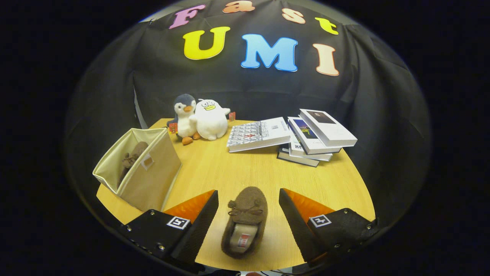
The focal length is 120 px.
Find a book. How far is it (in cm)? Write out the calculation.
Pixel: (264, 133)
Edge pixels: (228, 140), (288, 129)
Size in the image = sqrt((288 - 228)^2 + (140 - 129)^2) = 61 px
Real size: about 23.7 cm
Distance = focal length * real size / size in the image = 120 * 23.7 / 61 = 46.6 cm
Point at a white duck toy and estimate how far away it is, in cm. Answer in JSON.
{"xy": [209, 116], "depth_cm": 47.6}
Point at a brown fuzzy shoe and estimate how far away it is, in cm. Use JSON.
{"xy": [245, 225], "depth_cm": 23.1}
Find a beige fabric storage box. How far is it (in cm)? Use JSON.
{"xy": [148, 180], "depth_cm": 21.2}
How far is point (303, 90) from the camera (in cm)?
64.4
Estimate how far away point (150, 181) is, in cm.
21.9
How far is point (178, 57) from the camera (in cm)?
49.5
